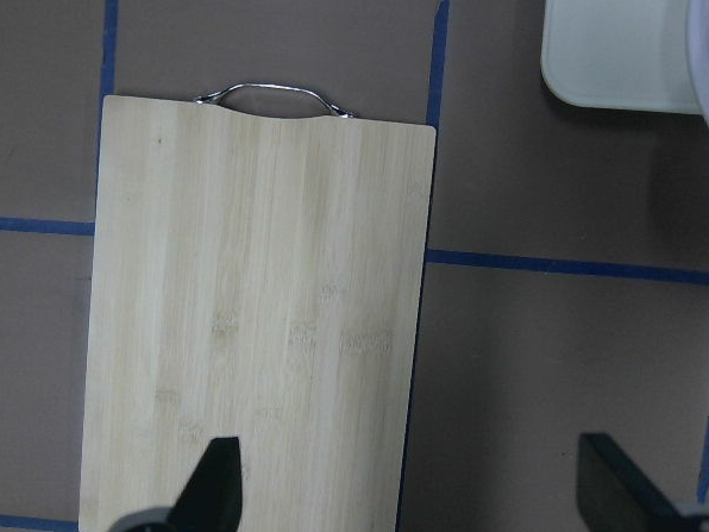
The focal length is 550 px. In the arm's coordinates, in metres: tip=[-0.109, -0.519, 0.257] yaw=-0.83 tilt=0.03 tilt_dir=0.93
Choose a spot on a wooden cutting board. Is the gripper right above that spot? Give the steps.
Wooden cutting board: pixel (263, 323)
Spot straight below the gripper: (380, 304)
Error right in the picture ≈ -0.086 m
Error up in the picture ≈ -0.013 m
Picture right, in the arm's axes = (cos(yaw), sin(yaw)) = (cos(-0.83), sin(-0.83)) = (0.675, -0.738)
Picture up, in the arm's axes = (-sin(yaw), cos(yaw)) = (0.738, 0.675)
Move = error right × picture right + error up × picture up = -0.086 × (0.675, -0.738) + (-0.013) × (0.738, 0.675) = (-0.068, 0.055) m
Goal = tip + move = (-0.109, -0.519) + (-0.068, 0.055) = (-0.177, -0.464) m
Length of the move = √((-0.068)² + 0.055²) = 0.087 m
Lined up (within 0.02 m)? 0.087 ≥ 0.02, so no
